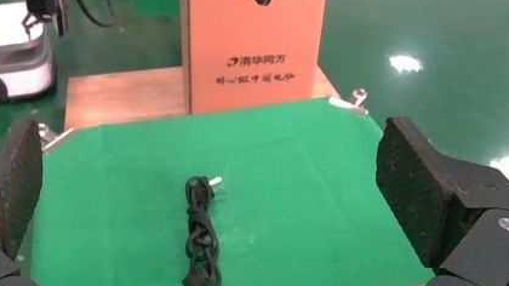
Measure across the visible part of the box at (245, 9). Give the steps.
Actual size ~ 42.0 cm
Endpoints: (183, 12), (324, 6)
Size in the image = sqrt((324 - 183)**2 + (12 - 6)**2) = 141 px
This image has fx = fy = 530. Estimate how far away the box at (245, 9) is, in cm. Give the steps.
Distance from the camera = focal length * actual size / size in the image = 530 * 42.0 / 141 = 157.9 cm
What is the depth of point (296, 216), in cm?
76.6
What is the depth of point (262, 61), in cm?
163.0
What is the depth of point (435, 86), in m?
2.19
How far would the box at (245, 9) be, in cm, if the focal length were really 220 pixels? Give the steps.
Distance from the camera = focal length * actual size / size in the image = 220 * 42.0 / 141 = 65.5 cm
